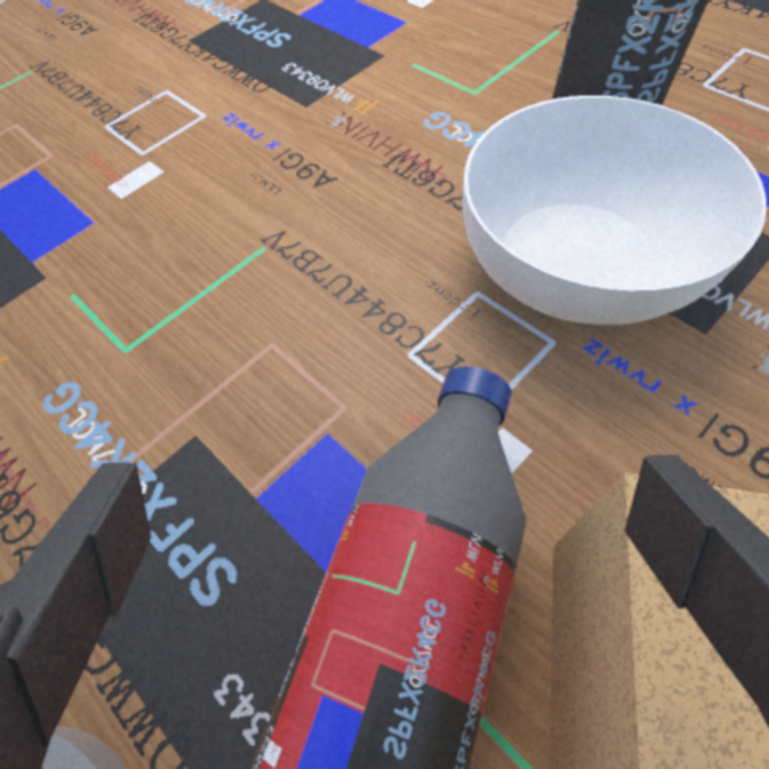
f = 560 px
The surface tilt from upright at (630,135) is 11°.
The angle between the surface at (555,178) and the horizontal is 47°.
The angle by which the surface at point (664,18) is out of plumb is 0°.
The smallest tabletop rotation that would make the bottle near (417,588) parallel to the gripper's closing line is 68°.
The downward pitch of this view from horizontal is 60°.
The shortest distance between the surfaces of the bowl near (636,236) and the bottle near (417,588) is 5.1 cm.
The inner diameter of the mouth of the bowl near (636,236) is 13.5 cm.
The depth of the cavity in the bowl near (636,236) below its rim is 5.2 cm.
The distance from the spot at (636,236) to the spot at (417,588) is 25.5 cm.
